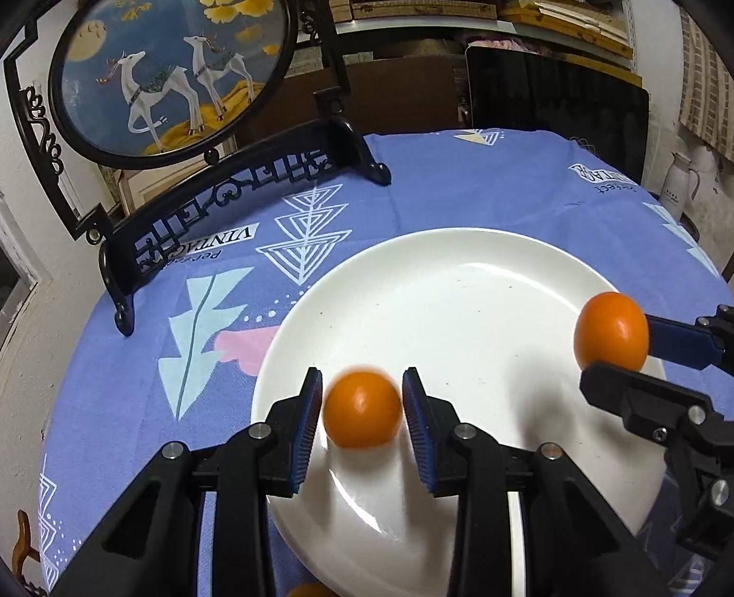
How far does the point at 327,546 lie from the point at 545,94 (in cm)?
230.0

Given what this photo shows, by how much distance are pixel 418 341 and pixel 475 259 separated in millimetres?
82

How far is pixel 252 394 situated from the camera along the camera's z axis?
0.186 m

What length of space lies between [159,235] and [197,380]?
21.3cm

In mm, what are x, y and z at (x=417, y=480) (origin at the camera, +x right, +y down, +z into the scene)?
(27, 96, 131)

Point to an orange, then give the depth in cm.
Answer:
[362,406], 10.3 cm

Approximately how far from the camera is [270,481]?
61 millimetres

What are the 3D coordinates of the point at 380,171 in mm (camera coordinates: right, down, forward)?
(18, -164, 354)

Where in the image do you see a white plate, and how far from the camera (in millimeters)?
(460, 296), 208 millimeters

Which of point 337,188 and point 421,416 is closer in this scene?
point 421,416

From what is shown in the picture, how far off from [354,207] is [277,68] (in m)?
0.207

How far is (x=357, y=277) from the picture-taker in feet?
0.683

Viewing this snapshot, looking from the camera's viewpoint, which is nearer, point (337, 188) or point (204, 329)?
point (204, 329)

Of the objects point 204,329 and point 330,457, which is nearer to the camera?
point 330,457

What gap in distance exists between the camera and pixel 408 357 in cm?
18.3

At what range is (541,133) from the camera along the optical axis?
455mm

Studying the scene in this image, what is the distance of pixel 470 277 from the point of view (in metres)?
0.214

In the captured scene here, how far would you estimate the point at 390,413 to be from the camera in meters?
0.107

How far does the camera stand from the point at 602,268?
8.25 inches

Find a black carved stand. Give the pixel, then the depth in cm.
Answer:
(232, 182), 31.8 cm
